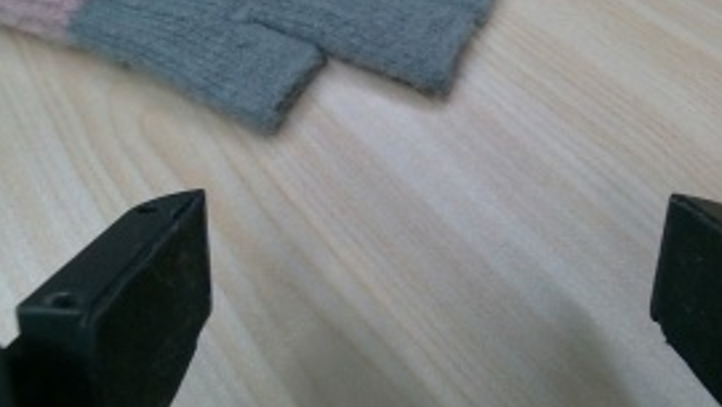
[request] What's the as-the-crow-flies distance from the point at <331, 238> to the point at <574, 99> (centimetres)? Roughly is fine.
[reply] around 7 centimetres
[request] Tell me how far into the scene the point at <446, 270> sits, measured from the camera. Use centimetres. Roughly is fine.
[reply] around 13 centimetres
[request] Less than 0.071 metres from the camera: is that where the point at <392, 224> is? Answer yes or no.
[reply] no
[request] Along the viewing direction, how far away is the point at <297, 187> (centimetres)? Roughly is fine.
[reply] around 14 centimetres
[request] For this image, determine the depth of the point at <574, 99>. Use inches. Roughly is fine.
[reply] around 6 inches
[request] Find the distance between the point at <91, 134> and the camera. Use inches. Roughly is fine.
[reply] around 6 inches
